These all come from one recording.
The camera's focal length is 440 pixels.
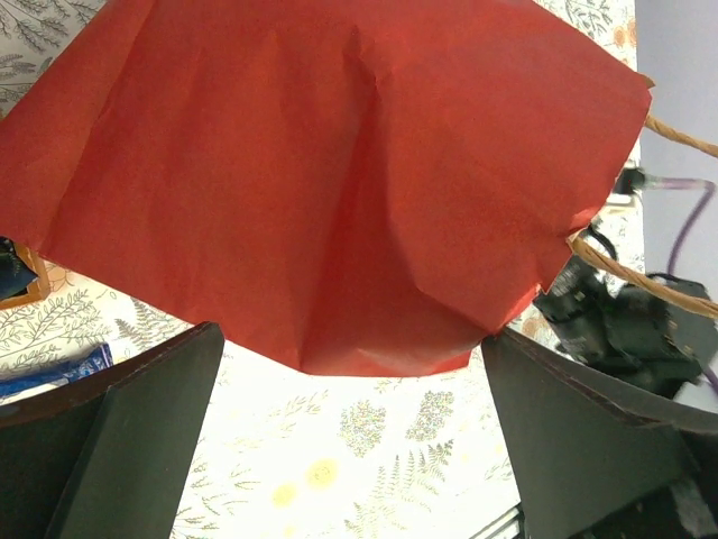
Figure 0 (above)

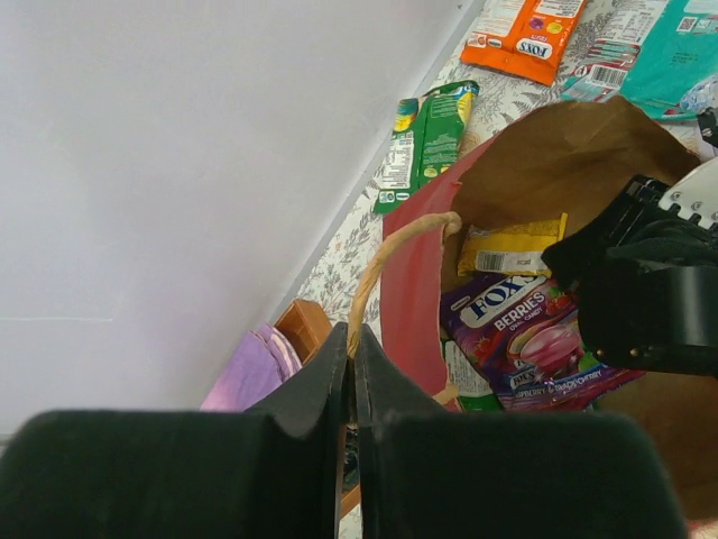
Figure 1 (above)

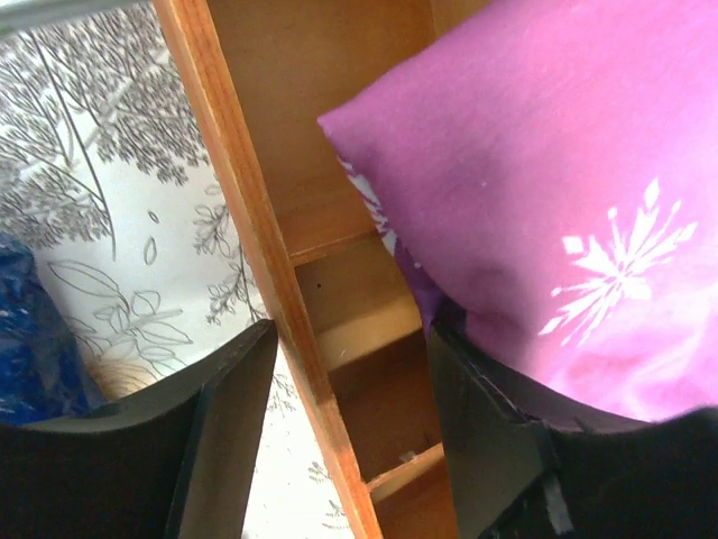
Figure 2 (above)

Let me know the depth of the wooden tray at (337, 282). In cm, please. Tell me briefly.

Close to 16.9cm.

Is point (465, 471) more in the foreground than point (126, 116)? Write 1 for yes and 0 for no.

1

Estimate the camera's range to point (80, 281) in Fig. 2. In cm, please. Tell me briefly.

About 13.5cm.

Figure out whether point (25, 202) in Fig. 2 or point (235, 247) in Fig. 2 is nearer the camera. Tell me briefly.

Point (25, 202) in Fig. 2 is closer.

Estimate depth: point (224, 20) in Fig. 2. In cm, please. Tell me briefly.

It's roughly 12.8cm from the lens.

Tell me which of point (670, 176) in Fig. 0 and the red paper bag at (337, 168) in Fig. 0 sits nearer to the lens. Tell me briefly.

The red paper bag at (337, 168) in Fig. 0 sits closer.

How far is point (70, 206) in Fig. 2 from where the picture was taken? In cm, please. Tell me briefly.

About 12.8cm.

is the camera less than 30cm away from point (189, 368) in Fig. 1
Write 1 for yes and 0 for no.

0

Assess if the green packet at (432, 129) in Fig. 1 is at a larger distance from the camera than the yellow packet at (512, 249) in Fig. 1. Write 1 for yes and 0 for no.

1

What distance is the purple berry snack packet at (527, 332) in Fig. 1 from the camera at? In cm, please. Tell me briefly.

About 40.6cm from the camera.

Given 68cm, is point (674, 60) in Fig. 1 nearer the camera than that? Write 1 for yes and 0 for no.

1

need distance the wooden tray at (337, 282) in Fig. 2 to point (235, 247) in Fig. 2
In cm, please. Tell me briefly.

Roughly 4.0cm in a straight line.

